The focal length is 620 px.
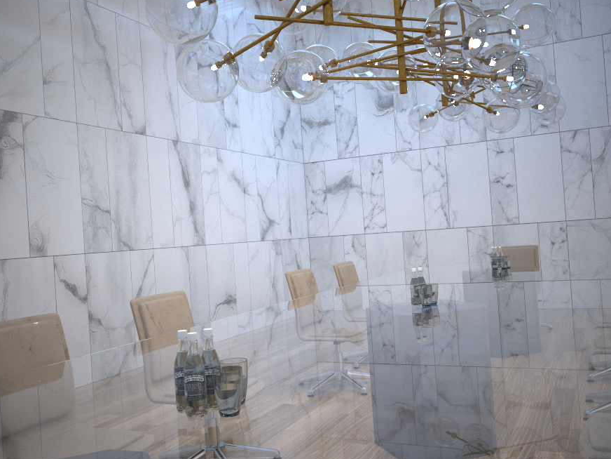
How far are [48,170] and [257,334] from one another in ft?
11.7

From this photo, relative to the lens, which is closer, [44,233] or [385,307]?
[385,307]

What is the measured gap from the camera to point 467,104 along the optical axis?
494 centimetres

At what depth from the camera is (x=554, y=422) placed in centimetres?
136

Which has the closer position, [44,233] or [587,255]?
[44,233]

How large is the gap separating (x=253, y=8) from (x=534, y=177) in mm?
4782

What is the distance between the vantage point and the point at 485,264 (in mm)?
6797

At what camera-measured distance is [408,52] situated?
11.4ft

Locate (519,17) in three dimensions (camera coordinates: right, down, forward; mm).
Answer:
(1409, -1395, 4083)

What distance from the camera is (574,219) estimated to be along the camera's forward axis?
8.66 metres

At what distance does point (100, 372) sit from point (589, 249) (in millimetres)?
7876

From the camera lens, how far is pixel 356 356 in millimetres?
2230

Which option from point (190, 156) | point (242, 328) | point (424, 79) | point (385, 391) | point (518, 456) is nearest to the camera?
point (518, 456)

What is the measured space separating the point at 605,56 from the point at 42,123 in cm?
720

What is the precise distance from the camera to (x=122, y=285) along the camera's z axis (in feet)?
20.9

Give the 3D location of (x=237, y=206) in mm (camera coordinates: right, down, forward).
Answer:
(-930, -310, 8459)

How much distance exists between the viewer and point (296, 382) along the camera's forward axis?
6.21ft

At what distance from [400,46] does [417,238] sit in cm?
635

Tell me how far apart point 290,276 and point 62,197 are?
231cm

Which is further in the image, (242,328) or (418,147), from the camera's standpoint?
(418,147)

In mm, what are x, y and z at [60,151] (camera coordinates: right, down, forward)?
(-2263, -716, 5739)

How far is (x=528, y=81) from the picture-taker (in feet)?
10.2

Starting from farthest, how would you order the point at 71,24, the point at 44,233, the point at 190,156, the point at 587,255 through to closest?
the point at 587,255 → the point at 190,156 → the point at 71,24 → the point at 44,233
